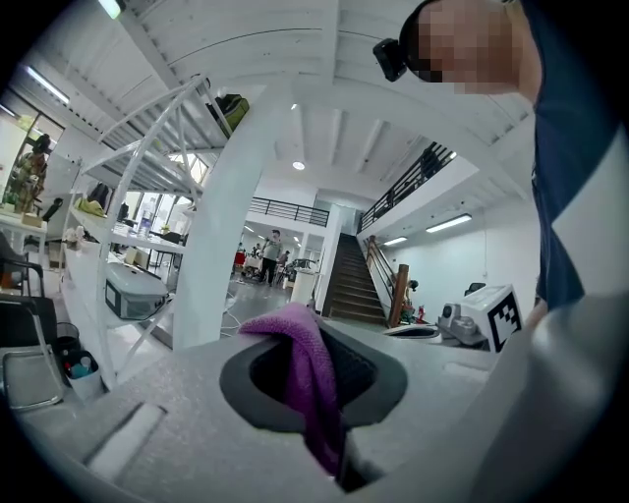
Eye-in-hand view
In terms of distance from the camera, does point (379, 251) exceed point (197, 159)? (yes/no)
no
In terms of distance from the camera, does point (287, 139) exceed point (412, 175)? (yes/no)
yes
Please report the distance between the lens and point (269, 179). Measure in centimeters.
Roughly 673 cm.
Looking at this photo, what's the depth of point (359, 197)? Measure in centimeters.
677 cm.
